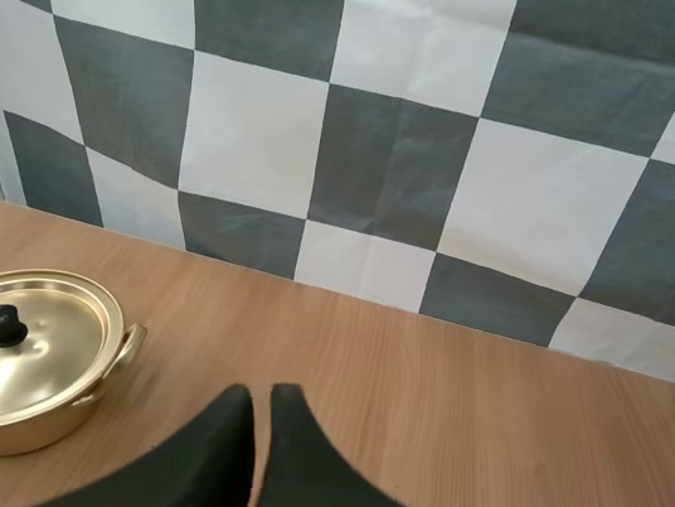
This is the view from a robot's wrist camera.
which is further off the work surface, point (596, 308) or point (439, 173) Point (439, 173)
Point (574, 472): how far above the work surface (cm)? About 0.0 centimetres
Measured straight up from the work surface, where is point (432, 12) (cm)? About 31.0 centimetres
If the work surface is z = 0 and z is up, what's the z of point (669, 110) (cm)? About 27.8 centimetres
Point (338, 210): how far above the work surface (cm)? About 9.3 centimetres
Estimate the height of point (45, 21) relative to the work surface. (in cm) About 22.5 centimetres
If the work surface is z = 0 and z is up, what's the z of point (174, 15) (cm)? About 25.9 centimetres
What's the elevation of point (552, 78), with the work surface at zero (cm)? About 28.0 centimetres
